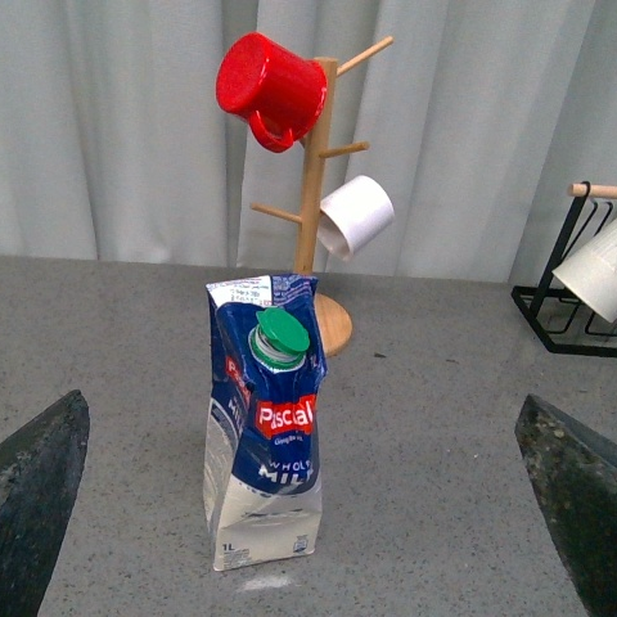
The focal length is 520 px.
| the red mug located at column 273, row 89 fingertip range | 36.0 cm |
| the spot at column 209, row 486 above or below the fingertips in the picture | below |
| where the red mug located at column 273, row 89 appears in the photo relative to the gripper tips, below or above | above |
